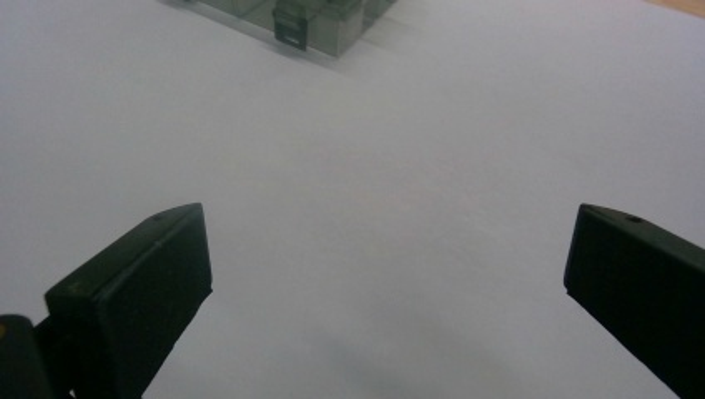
the box located at (291, 20) distance to camera (centimeters) = 26
which farther point (122, 20) vs point (541, 334) = point (122, 20)
point (616, 369) observed depth (centimeters) = 17
